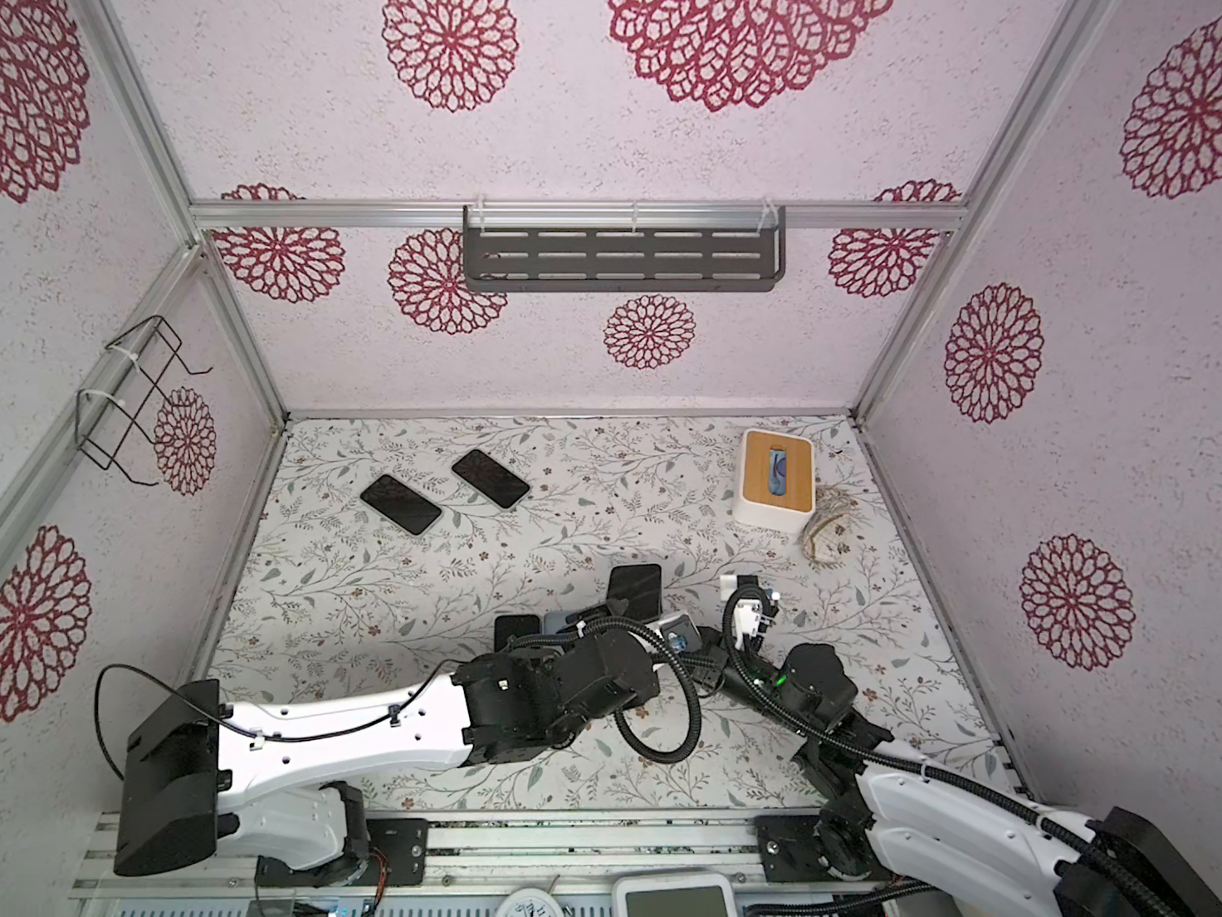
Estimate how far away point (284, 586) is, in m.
0.992
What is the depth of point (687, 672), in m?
0.722
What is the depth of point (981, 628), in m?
0.966
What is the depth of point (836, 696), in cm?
61.0
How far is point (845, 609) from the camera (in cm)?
97.4
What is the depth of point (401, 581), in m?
1.005
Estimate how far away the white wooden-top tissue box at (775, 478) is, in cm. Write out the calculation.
True span: about 14.4 cm
Edges: (734, 478), (816, 478)
Span in the image = 816 - 734 = 82 px
Focal length: about 620 px
Depth = focal length * true span / span in the image = 620 * 14.4 / 82 = 108.9 cm
